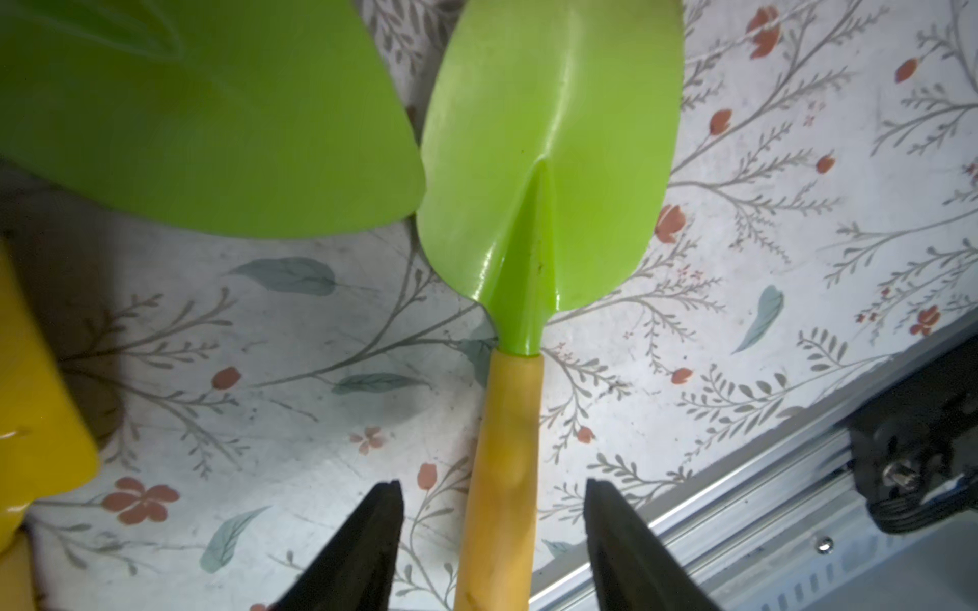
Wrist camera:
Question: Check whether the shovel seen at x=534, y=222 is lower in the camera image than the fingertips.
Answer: No.

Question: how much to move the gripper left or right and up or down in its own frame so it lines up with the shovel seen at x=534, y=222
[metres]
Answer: Right: 0.013 metres / up: 0.064 metres.

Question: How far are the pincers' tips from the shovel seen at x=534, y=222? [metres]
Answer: 0.073 metres.

